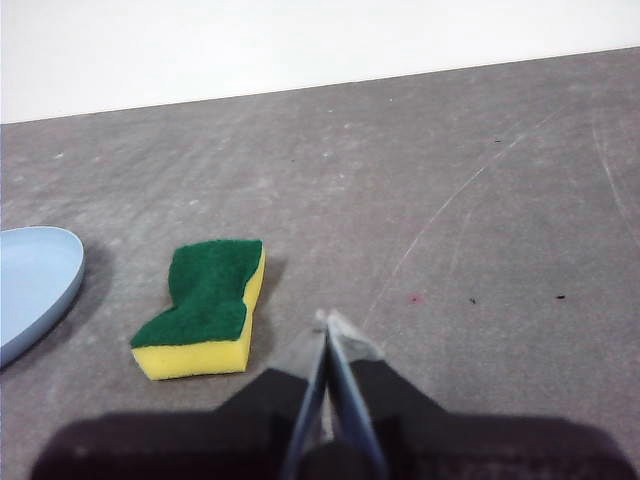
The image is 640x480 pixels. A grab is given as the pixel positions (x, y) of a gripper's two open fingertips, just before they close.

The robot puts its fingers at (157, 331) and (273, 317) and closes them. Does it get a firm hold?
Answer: Yes

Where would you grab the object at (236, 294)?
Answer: [[161, 307], [270, 296]]

